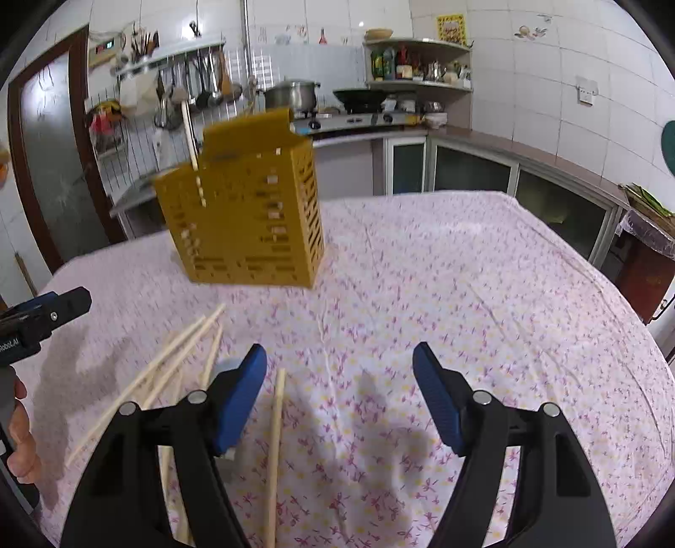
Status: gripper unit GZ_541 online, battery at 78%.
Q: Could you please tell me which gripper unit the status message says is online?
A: The gripper unit that is online is GZ_541.
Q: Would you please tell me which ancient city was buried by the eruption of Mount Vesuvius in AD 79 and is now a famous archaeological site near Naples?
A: That city was Pompeii.
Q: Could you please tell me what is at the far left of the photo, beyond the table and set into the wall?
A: A door
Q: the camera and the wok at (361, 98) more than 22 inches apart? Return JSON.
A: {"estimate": true}
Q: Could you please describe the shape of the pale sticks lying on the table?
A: They are long, thin and straight.
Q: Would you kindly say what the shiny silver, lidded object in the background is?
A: It is a metal cooking pot.
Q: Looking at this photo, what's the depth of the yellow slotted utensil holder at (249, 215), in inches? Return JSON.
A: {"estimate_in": 8.3}
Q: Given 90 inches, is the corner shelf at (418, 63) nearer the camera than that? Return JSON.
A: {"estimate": true}
